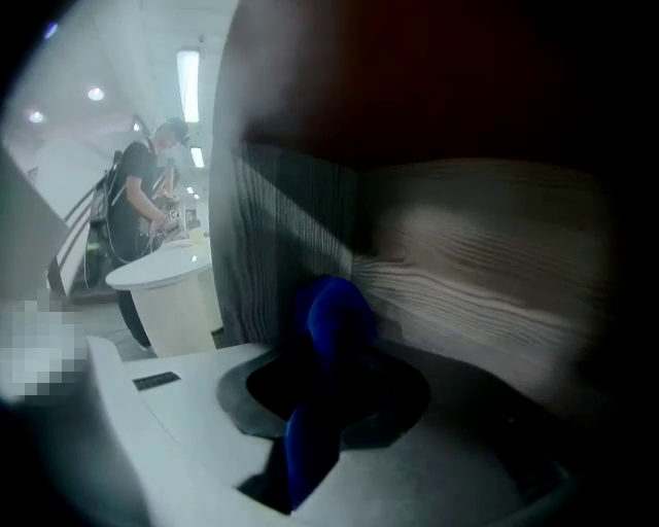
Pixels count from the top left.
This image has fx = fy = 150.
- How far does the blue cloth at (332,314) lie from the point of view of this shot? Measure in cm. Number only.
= 10.6
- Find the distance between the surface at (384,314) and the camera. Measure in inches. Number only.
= 5.4
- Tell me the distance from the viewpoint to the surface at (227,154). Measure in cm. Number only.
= 8.0
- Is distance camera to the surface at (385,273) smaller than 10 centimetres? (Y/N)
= N
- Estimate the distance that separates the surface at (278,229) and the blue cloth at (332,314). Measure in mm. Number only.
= 75
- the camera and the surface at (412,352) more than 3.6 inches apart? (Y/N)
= Y
